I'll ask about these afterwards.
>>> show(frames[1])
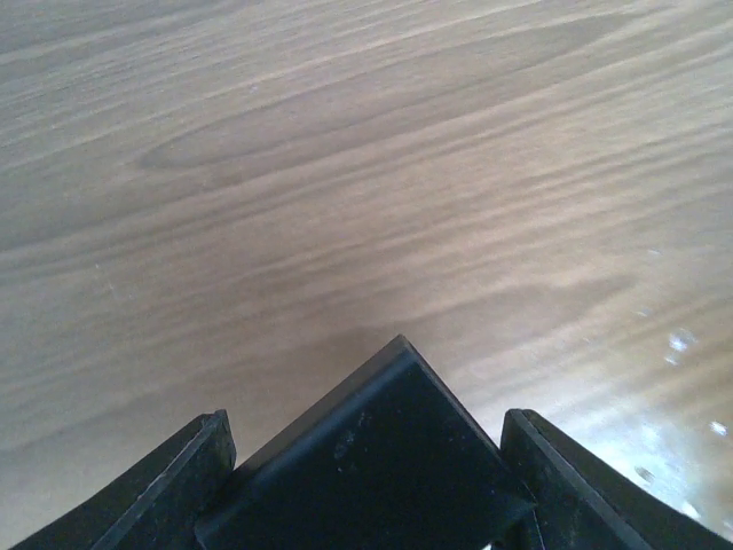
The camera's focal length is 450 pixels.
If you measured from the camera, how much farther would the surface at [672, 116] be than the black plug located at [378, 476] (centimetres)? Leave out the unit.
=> 6.7
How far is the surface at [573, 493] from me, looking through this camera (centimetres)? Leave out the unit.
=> 6.3
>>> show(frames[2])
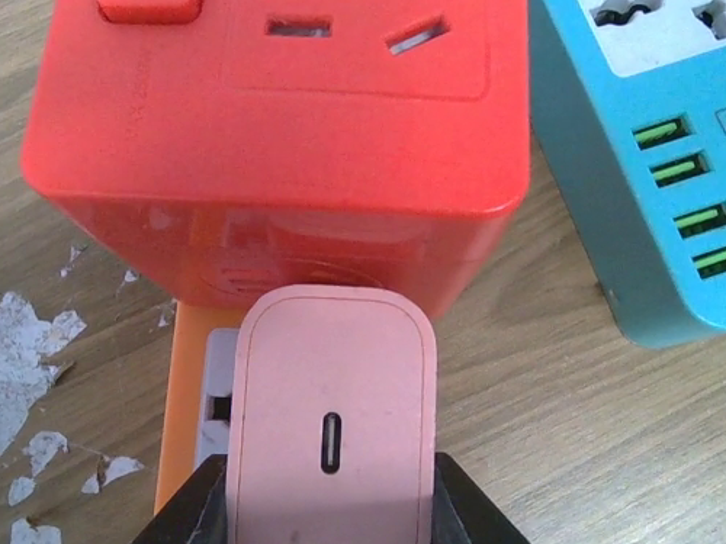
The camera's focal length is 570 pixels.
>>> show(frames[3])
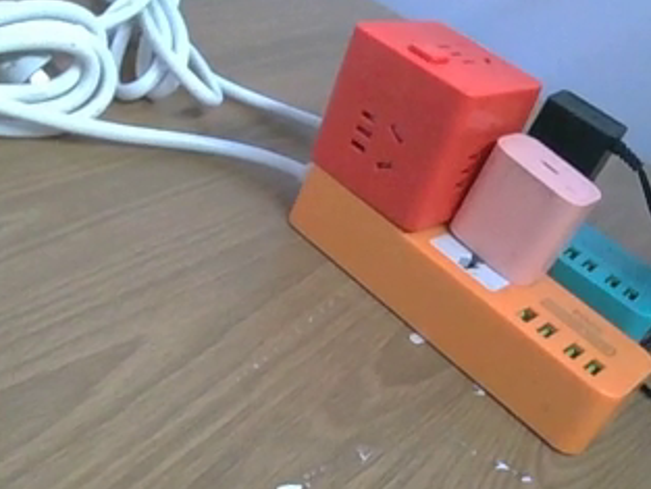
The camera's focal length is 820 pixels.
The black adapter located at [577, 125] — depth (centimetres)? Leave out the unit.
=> 36.2
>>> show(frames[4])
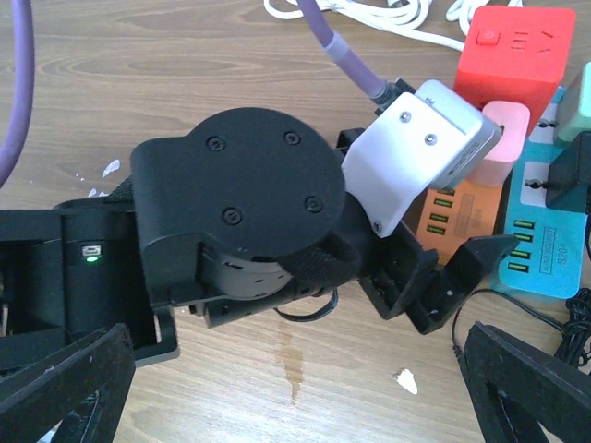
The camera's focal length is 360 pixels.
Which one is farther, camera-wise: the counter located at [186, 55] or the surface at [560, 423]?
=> counter located at [186, 55]
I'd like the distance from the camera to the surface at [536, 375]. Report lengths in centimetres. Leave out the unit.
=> 6.7
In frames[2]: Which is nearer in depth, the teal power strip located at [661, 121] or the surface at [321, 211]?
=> surface at [321, 211]
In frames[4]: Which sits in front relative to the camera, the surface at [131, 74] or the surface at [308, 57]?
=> surface at [308, 57]
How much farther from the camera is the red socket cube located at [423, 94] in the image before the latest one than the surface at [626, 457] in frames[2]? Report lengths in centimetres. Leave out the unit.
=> 15.8
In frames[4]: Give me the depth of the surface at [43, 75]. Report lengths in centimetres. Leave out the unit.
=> 50.0
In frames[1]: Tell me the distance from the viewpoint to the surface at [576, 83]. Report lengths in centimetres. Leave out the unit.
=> 13.9
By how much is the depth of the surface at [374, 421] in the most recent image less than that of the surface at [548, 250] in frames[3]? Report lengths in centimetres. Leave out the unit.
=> 4.2
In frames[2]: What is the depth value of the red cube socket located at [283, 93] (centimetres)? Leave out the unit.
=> 6.5
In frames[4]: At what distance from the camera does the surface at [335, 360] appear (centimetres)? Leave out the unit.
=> 29.2
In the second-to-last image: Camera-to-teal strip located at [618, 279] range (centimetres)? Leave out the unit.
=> 36.1
